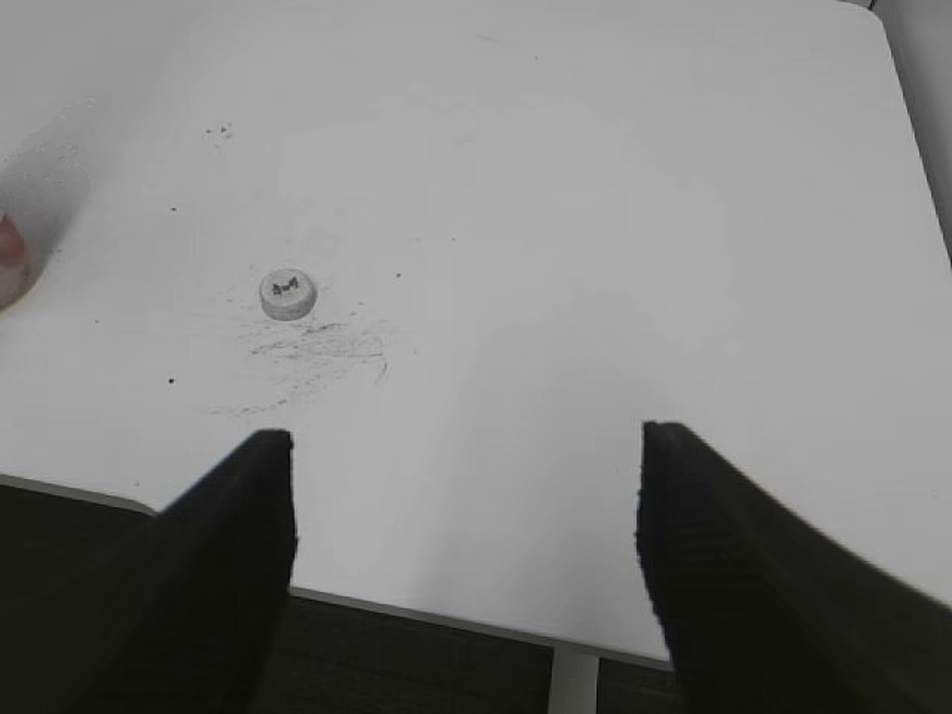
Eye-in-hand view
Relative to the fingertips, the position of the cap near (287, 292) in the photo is higher.
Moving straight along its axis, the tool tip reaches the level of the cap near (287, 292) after 11.5 inches.
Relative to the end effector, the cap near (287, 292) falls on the left.
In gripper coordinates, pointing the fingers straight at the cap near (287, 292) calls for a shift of 3.9 inches left and 3.2 inches down.
